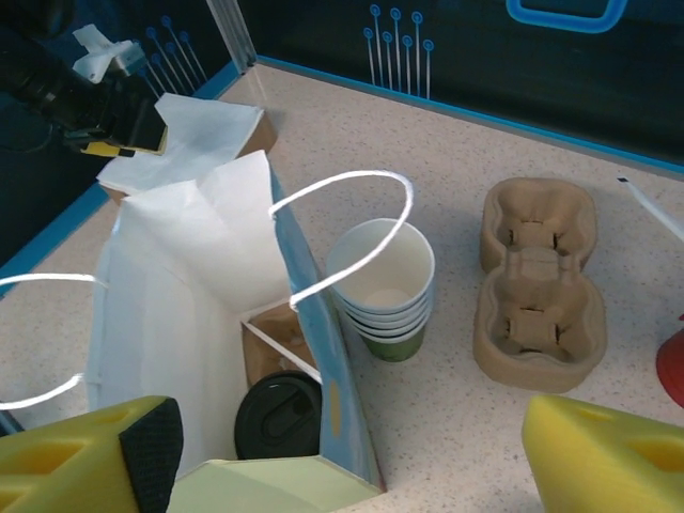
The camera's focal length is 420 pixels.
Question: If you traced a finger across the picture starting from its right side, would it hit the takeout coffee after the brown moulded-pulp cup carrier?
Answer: yes

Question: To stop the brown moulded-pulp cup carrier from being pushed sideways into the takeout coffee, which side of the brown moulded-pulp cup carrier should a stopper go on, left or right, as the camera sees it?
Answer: left

